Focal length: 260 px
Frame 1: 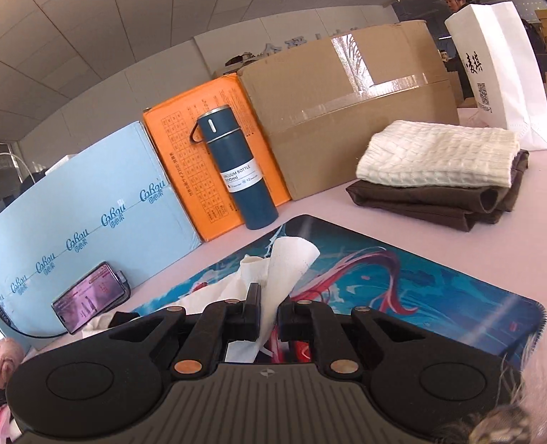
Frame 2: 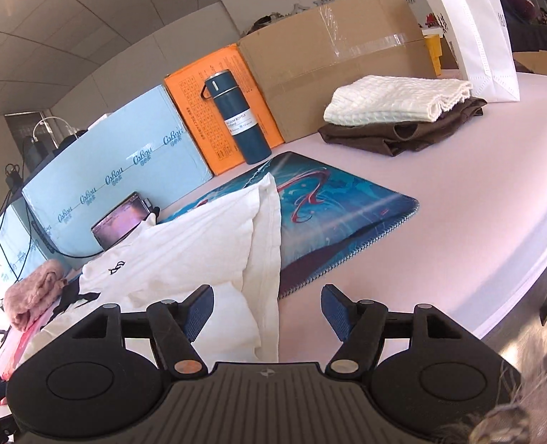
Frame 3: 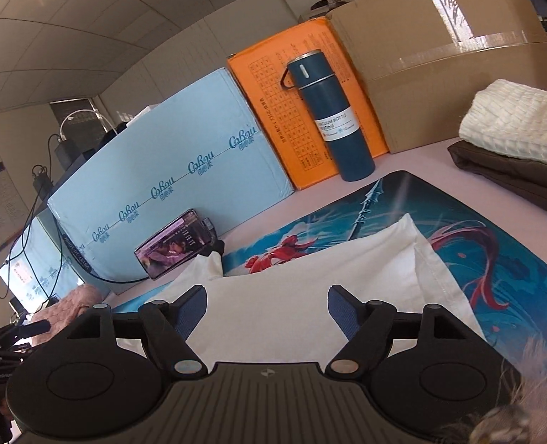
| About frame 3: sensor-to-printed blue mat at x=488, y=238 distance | 18.7 cm. |
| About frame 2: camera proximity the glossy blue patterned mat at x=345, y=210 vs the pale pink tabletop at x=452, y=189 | The pale pink tabletop. |
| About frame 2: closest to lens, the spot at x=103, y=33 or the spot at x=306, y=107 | The spot at x=306, y=107. |
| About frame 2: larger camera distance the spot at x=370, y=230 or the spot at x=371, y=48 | The spot at x=371, y=48. |
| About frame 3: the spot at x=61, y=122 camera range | 262.2 cm. |
